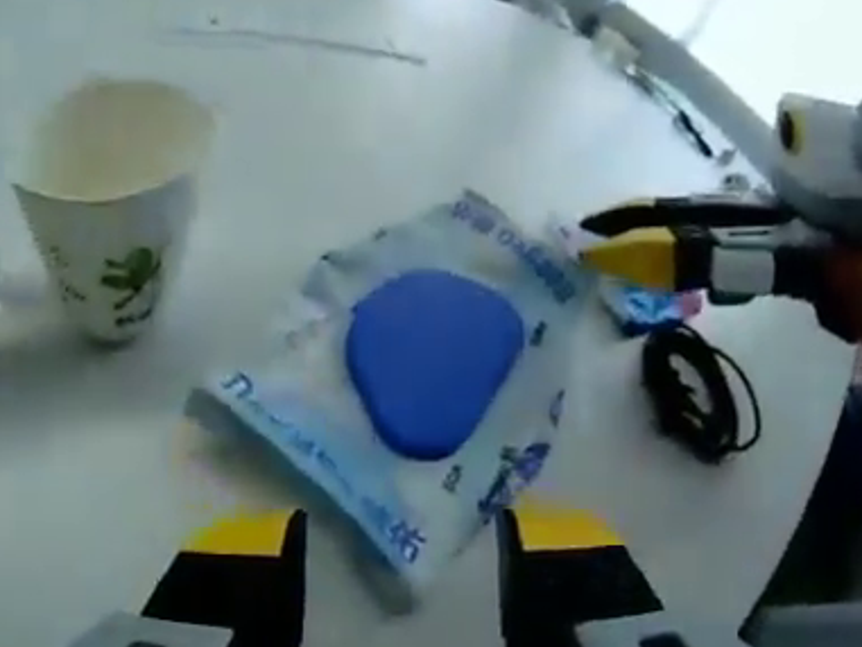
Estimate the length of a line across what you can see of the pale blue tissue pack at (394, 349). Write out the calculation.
Physical span ~ 13.6 cm
Endpoints: (310, 269), (533, 481)
Span in pixels = sqrt((533 - 310)**2 + (481 - 269)**2) = 308 px
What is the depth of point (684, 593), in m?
0.184
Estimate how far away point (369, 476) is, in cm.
16.5
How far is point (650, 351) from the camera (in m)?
0.282
